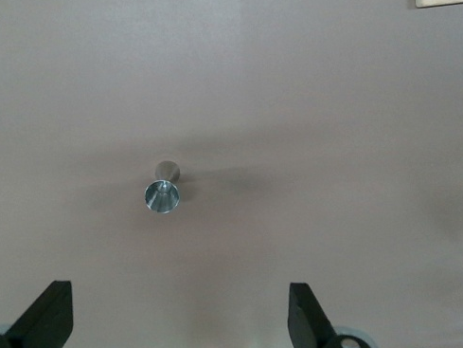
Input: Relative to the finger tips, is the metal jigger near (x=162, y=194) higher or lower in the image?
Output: higher
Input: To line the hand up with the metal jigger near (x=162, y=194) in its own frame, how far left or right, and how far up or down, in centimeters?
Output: left: 5.1 cm, then down: 3.2 cm
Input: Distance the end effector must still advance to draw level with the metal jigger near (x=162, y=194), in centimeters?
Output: 34.4 cm
